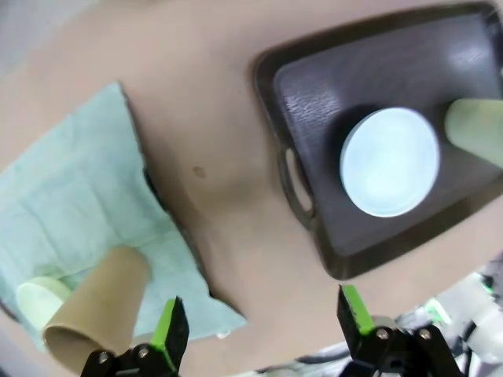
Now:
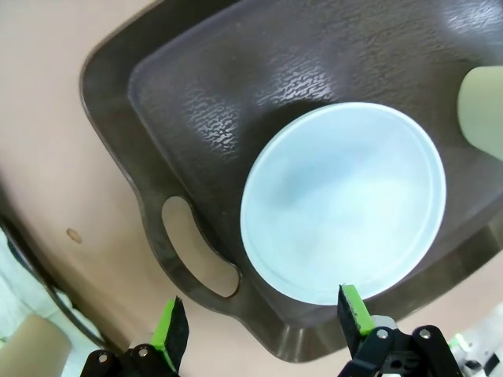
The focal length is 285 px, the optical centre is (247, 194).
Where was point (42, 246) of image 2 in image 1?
[169, 176]
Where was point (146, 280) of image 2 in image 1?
[243, 206]
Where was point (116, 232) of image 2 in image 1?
[234, 170]
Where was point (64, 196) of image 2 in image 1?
[203, 141]
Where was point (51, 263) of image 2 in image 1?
[172, 190]
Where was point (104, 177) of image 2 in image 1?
[237, 133]
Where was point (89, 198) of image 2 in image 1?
[223, 144]
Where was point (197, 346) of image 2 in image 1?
[259, 267]
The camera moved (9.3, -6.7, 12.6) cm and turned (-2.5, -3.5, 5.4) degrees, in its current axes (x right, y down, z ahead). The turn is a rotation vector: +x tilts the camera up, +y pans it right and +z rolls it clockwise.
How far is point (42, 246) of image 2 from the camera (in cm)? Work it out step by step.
Match in image 1: (169, 176)
Lens distortion: too large to triangulate
Depth ≈ 18.1 cm
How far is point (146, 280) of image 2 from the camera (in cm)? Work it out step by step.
Match in image 1: (243, 206)
Lens distortion: too large to triangulate
Depth ≈ 20.3 cm
